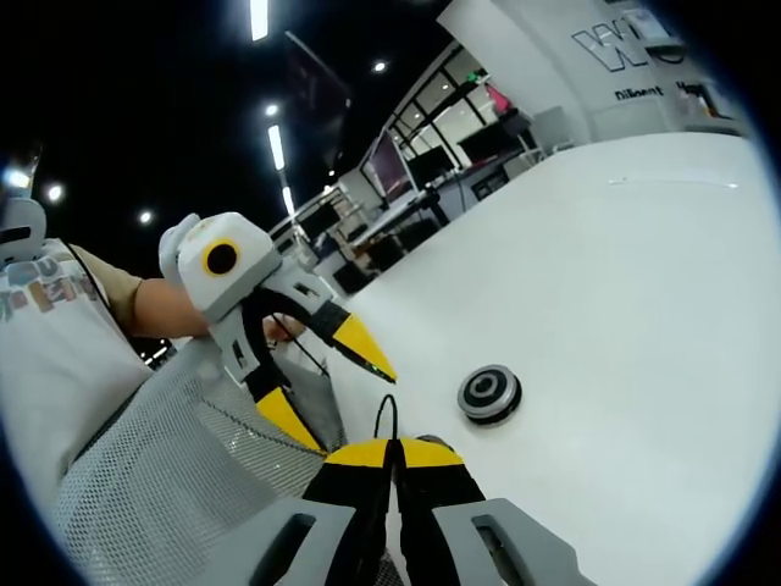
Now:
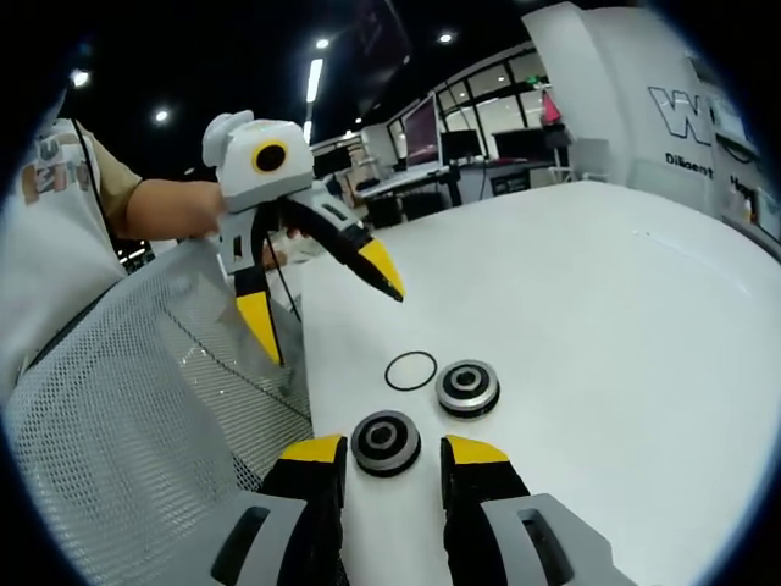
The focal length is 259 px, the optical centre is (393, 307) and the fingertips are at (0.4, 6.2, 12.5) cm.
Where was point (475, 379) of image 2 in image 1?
[492, 383]
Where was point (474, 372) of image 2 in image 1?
[490, 377]
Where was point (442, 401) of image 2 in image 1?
[466, 412]
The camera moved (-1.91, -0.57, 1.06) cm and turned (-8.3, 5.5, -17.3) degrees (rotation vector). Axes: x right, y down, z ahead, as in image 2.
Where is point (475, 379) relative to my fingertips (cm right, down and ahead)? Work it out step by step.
Same point in image 1: (492, 383)
Lens distortion: small
Corrected for the turn = (492, 383) rotated by (8.3, -5.5, 17.3) degrees = (442, 363)
Parallax in x = 442 - 475 = -33 px
Pixels from centre = 442 - 393 = 49 px
Depth = (focal length · move right - pixels from centre · move ahead) / parallax = (259 · (-1.91) - 49 · 1.06) / (-33) = (-494.69 - 51.94) / (-33) = -546.63 / (-33) = 16.6 cm
Right of the camera ≈ 5.6 cm
Down from the camera ≈ 4.9 cm
From the fingertips = (right, down, depth) - fingertips = (5.6, 4.9, 16.6) - (0.4, 6.2, 12.5) = (5.2, -1.3, 4.1) cm
Would the fingertips close on that exact spot? no
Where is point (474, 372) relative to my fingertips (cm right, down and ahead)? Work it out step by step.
Same point in image 1: (490, 377)
Lens distortion: small
Corrected for the turn = (490, 377) rotated by (8.3, -5.5, 17.3) degrees = (442, 357)
Parallax in x = 442 - 474 = -32 px
Pixels from centre = 442 - 393 = 49 px
Depth = (focal length · move right - pixels from centre · move ahead) / parallax = (259 · (-1.91) - 49 · 1.06) / (-32) = (-494.69 - 51.94) / (-32) = -546.63 / (-32) = 17.1 cm
Right of the camera ≈ 5.6 cm
Down from the camera ≈ 4.6 cm
From the fingertips = (right, down, depth) - fingertips = (5.6, 4.6, 17.1) - (0.4, 6.2, 12.5) = (5.2, -1.6, 4.6) cm
Would the fingertips close on that exact spot? no
